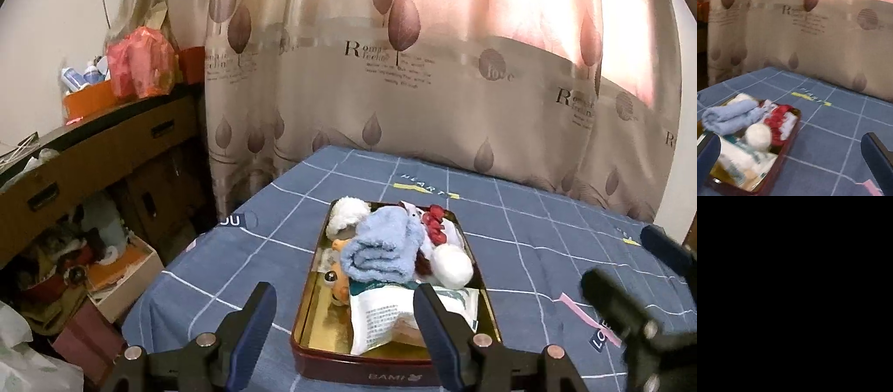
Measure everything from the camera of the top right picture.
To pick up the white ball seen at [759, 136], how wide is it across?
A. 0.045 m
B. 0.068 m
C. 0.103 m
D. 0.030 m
A
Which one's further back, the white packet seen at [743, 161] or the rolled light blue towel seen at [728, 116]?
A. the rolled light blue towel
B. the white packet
A
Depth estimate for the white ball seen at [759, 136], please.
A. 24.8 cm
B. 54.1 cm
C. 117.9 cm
A
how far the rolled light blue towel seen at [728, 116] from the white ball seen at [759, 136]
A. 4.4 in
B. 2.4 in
B
